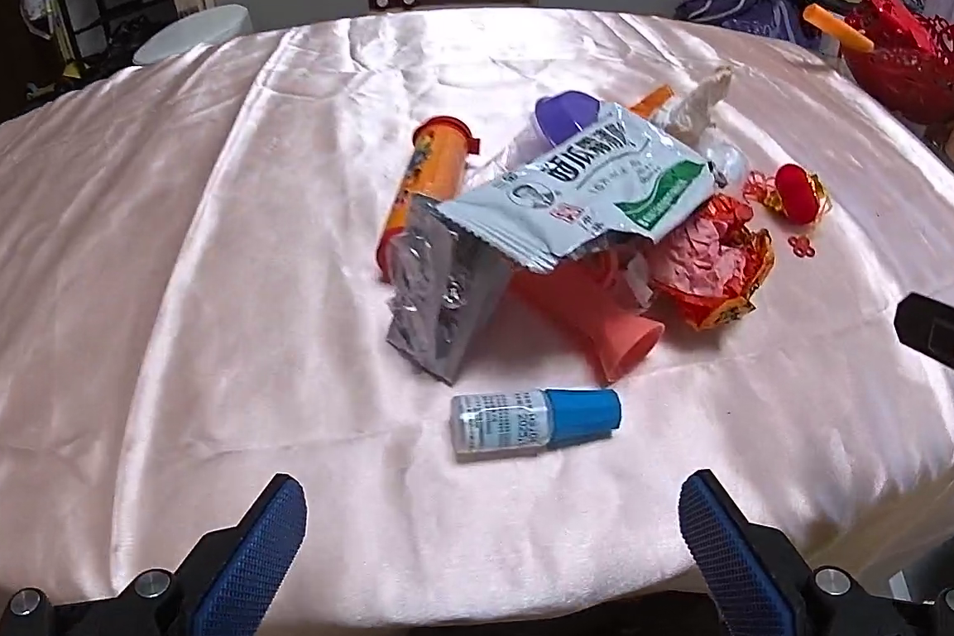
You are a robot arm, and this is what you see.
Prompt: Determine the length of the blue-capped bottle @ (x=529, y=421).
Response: roughly 5.8 cm

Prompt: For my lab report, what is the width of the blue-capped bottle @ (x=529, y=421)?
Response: roughly 2.0 cm

